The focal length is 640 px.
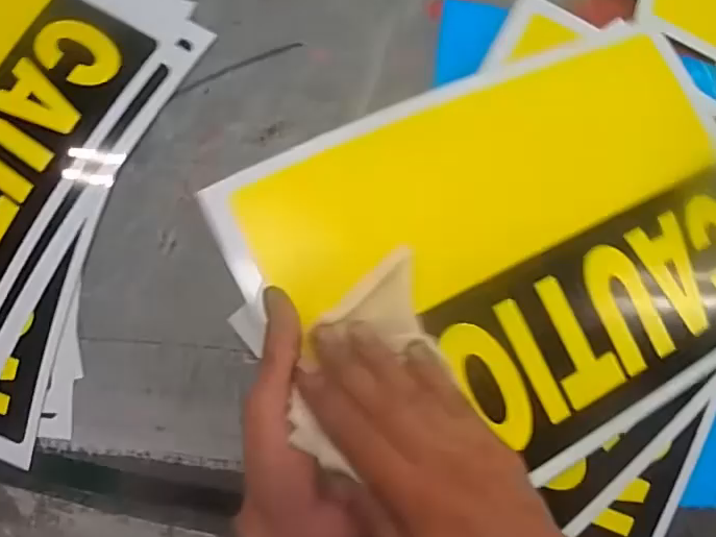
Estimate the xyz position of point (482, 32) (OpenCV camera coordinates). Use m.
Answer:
(0.085, -0.173, 0.437)

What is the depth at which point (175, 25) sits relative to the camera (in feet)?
1.435

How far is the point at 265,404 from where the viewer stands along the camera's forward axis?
0.322 metres

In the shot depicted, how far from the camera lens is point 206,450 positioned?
1.320ft

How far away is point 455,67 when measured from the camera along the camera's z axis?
0.433 meters

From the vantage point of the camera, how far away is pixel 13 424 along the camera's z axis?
1.287 feet

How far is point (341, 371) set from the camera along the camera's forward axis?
1.116 feet

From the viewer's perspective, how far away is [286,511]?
0.324m

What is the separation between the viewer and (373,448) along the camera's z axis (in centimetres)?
30.8

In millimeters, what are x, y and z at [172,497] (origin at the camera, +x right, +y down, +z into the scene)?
(-175, 202, 543)

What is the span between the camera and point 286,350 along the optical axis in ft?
1.072
